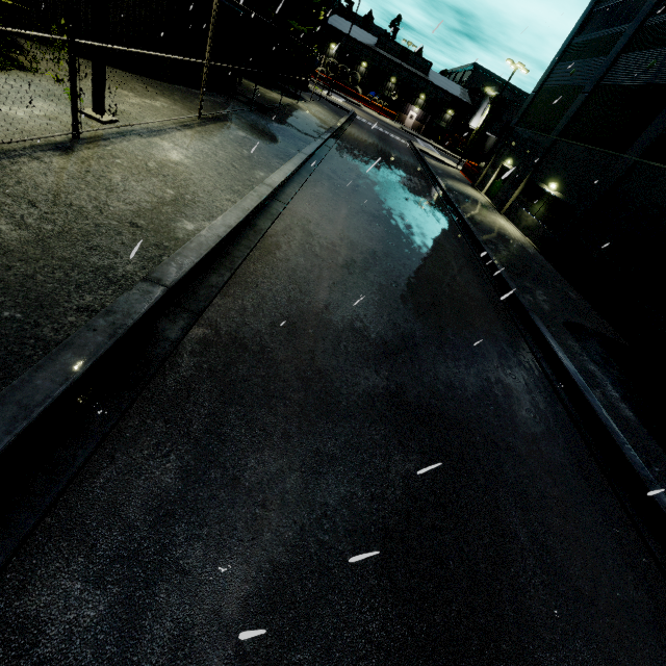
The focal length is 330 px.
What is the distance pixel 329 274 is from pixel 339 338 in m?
1.91

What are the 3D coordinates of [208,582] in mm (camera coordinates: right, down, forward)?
(-878, 1760, 2352)

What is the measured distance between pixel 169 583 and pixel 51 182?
5.85 meters

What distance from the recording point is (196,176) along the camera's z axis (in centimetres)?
762

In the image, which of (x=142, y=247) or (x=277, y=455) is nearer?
(x=277, y=455)

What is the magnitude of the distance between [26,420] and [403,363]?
4.42 metres

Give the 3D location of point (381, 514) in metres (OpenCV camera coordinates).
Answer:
(0.47, 1.78, 3.26)

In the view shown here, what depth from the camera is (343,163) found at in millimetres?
14977

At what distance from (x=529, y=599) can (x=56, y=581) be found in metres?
3.93

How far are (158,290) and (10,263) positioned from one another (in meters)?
1.79

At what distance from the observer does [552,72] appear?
81.9ft

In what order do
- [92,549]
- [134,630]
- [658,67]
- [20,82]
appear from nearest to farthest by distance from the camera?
[134,630] < [92,549] < [20,82] < [658,67]

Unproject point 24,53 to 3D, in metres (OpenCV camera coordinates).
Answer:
(-7.79, -7.05, 8.41)

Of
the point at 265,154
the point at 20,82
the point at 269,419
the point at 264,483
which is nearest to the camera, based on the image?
the point at 264,483

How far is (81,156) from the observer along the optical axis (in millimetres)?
5867

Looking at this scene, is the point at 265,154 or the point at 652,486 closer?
the point at 652,486

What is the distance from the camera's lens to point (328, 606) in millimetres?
2533

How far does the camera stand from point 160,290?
153 inches

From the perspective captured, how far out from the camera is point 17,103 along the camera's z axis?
6.26 metres

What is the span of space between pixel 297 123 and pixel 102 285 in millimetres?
17735

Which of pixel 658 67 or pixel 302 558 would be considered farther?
pixel 658 67

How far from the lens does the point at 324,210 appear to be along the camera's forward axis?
30.2ft

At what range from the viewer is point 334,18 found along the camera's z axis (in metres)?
62.0
